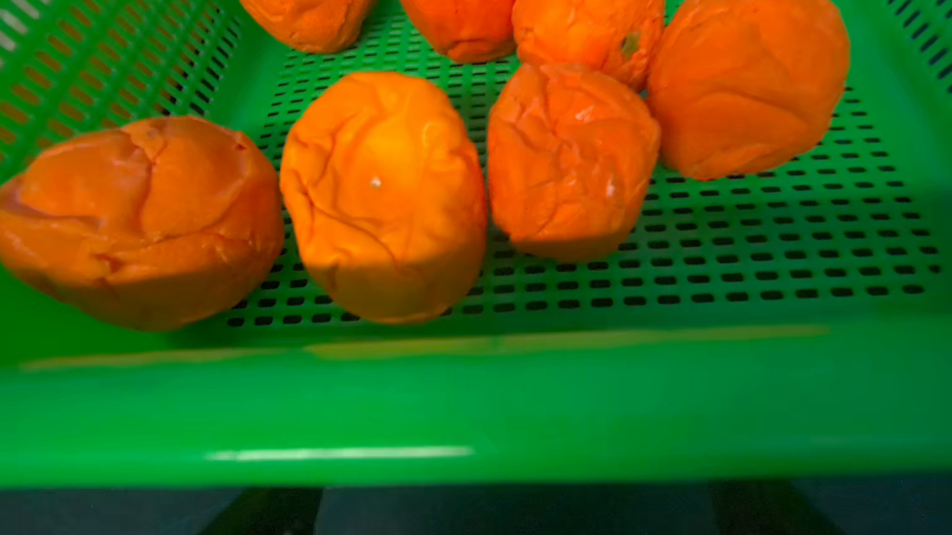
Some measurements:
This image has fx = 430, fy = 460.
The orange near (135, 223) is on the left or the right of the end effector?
Left.

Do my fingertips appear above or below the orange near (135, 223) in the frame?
Below.

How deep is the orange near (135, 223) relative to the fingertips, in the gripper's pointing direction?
Approx. 46 mm.

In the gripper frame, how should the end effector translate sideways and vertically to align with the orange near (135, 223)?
107 mm to the left, then 34 mm up.

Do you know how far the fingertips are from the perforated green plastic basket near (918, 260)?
Approx. 159 mm.

